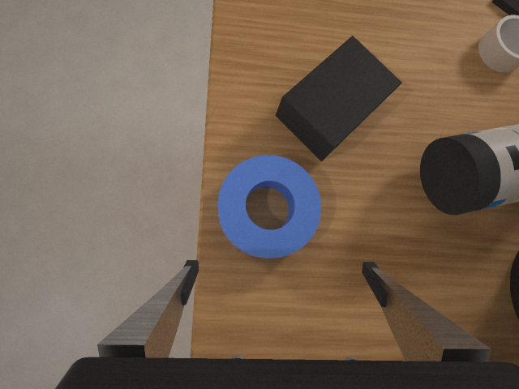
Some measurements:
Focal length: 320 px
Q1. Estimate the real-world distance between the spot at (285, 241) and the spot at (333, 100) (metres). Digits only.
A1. 0.099

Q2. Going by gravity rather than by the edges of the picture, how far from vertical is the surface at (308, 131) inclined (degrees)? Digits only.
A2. 0

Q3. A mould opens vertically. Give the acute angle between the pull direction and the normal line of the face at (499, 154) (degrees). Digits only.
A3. 9

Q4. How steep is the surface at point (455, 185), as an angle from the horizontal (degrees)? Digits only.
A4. 90

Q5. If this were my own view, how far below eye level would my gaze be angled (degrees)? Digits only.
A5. 77

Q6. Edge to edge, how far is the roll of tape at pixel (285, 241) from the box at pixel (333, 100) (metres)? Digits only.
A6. 0.021

